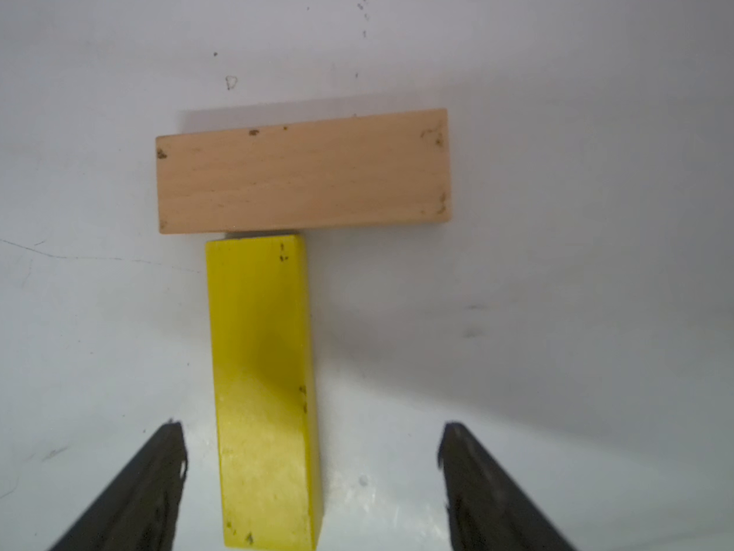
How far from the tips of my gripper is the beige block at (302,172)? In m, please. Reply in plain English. The distance from the fingertips to the beige block at (302,172) is 0.069 m.
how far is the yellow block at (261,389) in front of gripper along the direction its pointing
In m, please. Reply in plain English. Along where the gripper points, the separation between its tips and the yellow block at (261,389) is 0.024 m.
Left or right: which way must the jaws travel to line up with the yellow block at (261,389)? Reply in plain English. Aligning the TCP with the yellow block at (261,389) requires a shift to the left.
